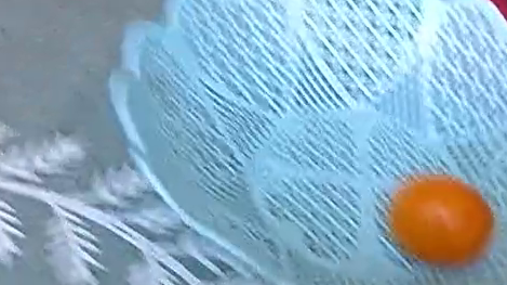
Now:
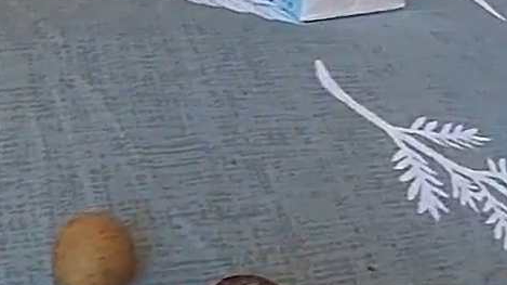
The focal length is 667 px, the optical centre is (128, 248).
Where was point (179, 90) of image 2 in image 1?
out of view
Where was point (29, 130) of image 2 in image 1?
out of view
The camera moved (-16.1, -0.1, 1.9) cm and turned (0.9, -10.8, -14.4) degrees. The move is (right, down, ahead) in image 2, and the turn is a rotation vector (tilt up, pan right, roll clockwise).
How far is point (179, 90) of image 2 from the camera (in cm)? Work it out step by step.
In image 1: out of view, so can't triangulate
Estimated depth ≈ 29.3 cm
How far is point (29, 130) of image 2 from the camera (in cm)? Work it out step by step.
In image 1: out of view, so can't triangulate
Estimated depth ≈ 26.8 cm
